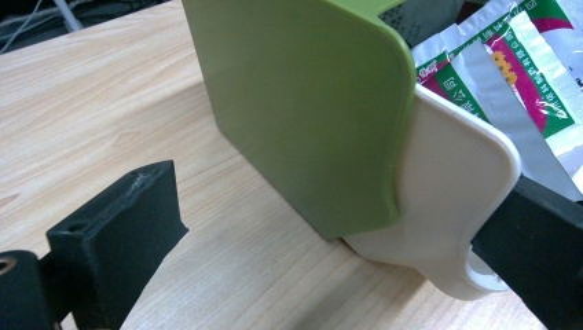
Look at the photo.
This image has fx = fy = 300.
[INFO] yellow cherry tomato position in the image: Not found
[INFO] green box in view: Yes
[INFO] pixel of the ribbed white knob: No ribbed white knob in view
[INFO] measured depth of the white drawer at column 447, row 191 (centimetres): 7
